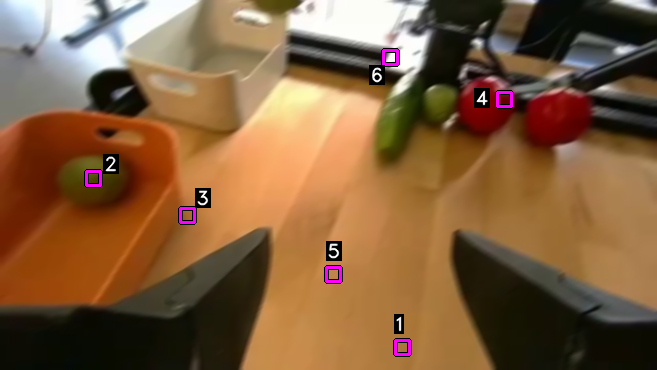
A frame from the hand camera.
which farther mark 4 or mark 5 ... Mark 4
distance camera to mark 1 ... 25.0 cm
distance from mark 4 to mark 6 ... 18.3 cm
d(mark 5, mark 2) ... 22.8 cm
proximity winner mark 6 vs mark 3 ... Mark 3
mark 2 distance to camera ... 29.3 cm
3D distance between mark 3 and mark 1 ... 22.6 cm
